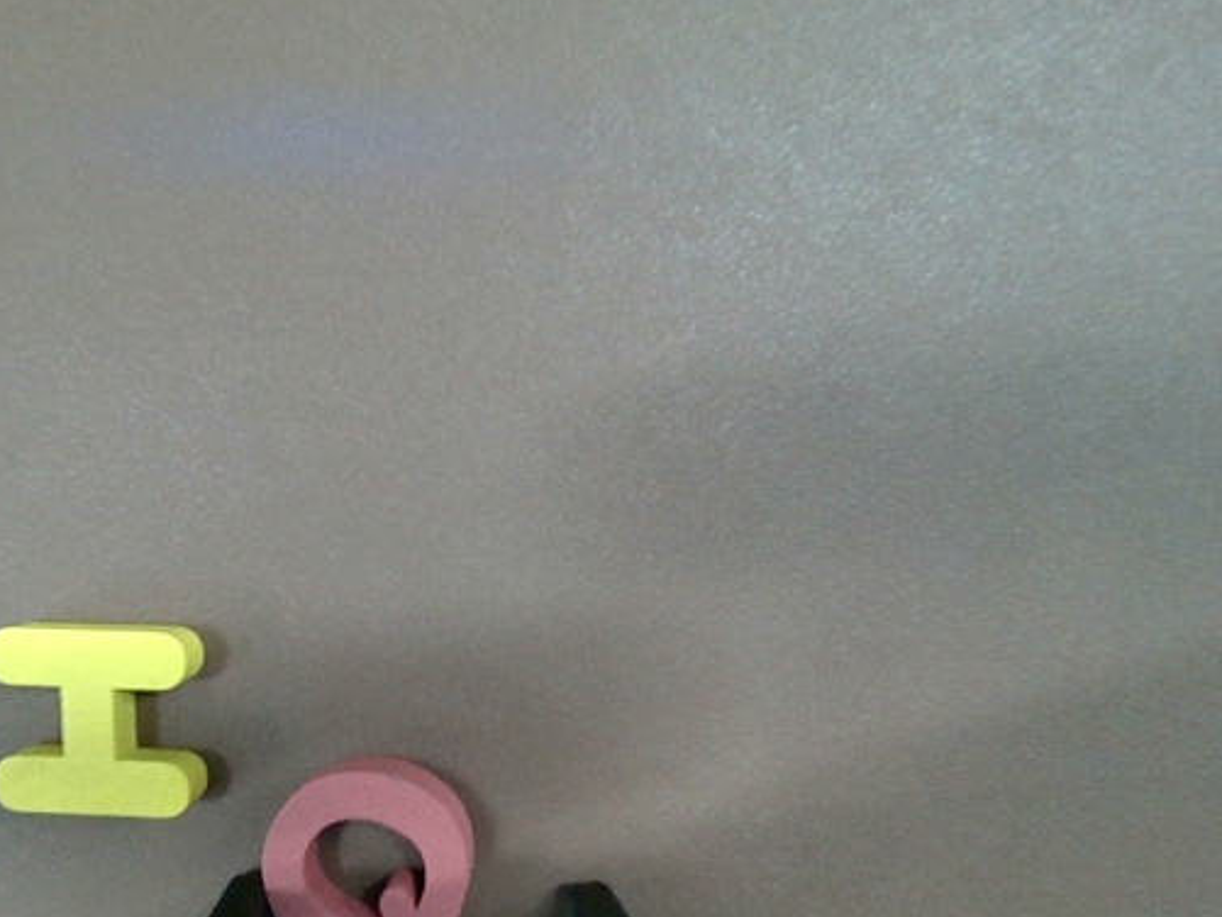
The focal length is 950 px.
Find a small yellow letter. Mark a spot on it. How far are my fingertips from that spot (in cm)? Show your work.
Where the fingertips would meet: pixel (423, 913), depth ≈ 16.4 cm
Small yellow letter: pixel (103, 774), depth ≈ 14.3 cm
Forward = object depth - fingertip depth = 14.3 - 16.4 = -2.1 cm
Right of the fingertips ≈ -4.7 cm
Down from the fingertips ≈ -2.9 cm
Straight-line distance = √(forward² + right² + down²) = √((-2.1)² + (-4.7)² + (-2.9)²) = 5.9 cm
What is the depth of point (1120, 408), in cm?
13.5
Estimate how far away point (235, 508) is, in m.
0.145
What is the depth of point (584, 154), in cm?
13.5
